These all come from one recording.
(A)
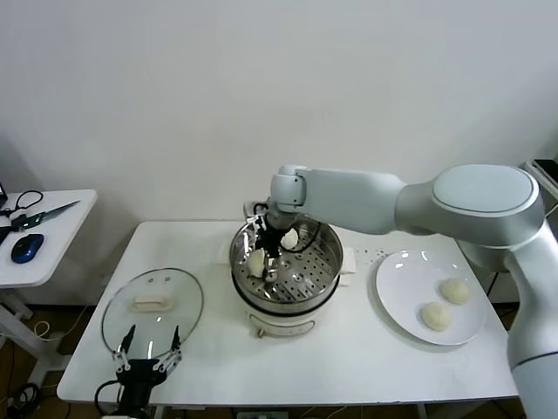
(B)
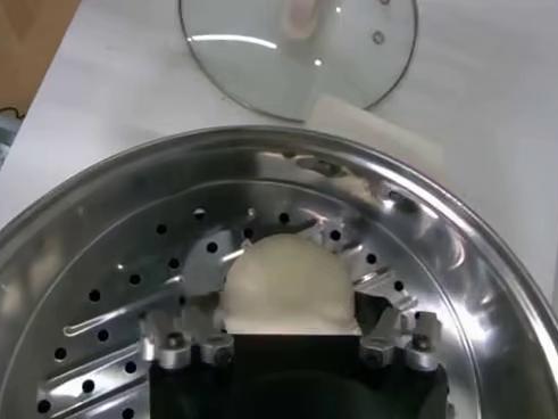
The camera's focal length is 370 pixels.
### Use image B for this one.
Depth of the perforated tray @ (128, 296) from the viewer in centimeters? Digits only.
23.8

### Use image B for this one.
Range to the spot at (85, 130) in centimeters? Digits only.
38.3

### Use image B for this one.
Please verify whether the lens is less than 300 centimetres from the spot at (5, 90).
yes

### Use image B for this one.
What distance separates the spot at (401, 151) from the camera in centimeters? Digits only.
42.4

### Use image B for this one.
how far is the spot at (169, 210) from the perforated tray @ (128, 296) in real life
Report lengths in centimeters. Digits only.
6.4

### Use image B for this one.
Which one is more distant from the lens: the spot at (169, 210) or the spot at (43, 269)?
spot at (169, 210)

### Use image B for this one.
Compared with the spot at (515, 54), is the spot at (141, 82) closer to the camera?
yes

